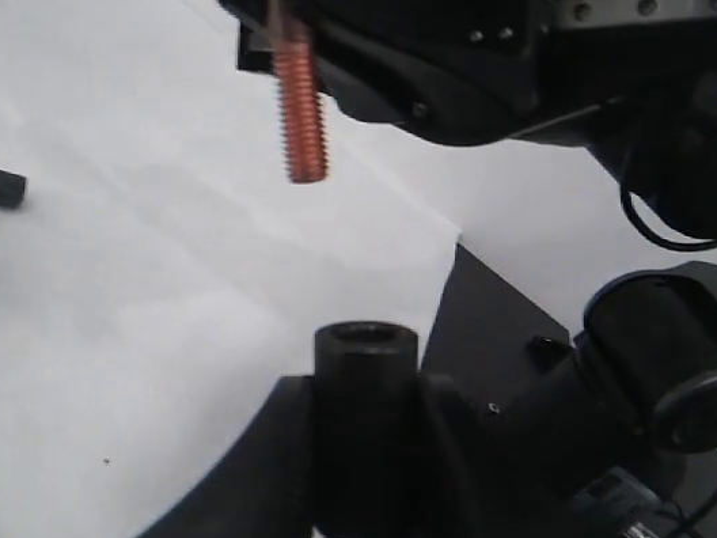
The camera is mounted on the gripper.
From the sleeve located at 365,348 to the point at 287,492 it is 1.1 inches.
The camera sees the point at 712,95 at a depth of 9.5 inches.
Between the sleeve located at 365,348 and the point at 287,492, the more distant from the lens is the sleeve located at 365,348.
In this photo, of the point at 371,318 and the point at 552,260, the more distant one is the point at 552,260.
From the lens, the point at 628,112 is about 9.4 inches away.
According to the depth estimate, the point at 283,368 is 15.0 inches from the camera.
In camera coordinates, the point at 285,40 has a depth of 5.5 inches.
